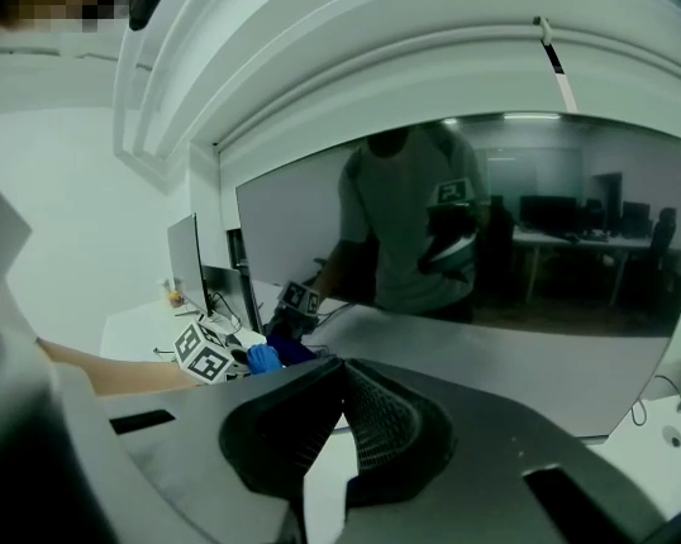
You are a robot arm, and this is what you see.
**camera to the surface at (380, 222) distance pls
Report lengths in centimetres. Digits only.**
18.5

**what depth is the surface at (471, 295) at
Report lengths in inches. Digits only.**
6.1

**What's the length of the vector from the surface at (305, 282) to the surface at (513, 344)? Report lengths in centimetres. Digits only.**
25.9

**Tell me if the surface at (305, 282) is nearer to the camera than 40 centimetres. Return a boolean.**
true

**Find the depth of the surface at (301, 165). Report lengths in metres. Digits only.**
0.218

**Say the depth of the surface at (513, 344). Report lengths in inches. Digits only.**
5.6

